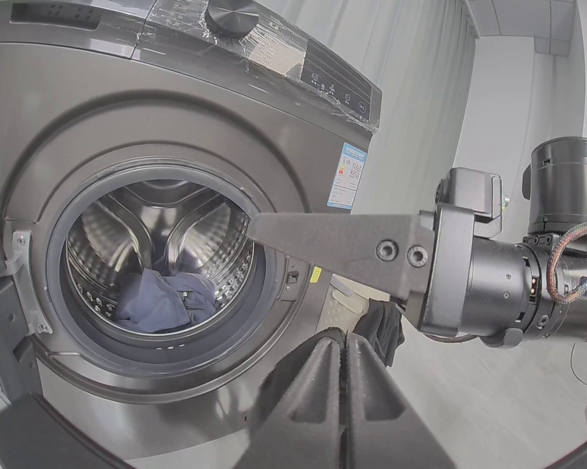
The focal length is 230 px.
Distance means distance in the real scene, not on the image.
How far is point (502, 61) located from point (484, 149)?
1.172 metres

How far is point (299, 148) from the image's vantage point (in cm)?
29.9

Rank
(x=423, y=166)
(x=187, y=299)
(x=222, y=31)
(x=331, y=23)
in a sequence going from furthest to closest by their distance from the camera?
1. (x=423, y=166)
2. (x=331, y=23)
3. (x=187, y=299)
4. (x=222, y=31)

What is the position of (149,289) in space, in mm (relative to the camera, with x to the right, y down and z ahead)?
(-281, 107, 407)

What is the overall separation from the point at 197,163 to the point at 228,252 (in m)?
0.421

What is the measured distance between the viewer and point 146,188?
1.476 ft

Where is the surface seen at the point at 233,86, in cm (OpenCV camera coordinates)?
(-7.3, -16.3, 22.1)

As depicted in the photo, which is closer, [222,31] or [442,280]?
[442,280]

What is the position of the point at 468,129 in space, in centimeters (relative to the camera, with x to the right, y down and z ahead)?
(186.8, -114.1, 180.6)

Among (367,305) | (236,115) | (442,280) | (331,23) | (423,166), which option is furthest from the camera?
(423,166)

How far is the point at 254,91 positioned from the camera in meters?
0.235

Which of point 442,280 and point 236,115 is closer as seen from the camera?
point 442,280

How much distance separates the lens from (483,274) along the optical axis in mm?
81

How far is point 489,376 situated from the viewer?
70.3 cm

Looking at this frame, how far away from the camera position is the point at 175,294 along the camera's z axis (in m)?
0.423

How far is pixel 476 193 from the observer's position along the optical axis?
0.320ft

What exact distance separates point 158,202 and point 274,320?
356 mm

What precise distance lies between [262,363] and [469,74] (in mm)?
3138

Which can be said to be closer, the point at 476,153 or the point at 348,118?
the point at 348,118

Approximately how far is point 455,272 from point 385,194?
1445mm

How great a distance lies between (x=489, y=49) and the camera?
1.454m

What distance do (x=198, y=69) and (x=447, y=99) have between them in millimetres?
2240

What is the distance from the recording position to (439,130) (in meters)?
1.556
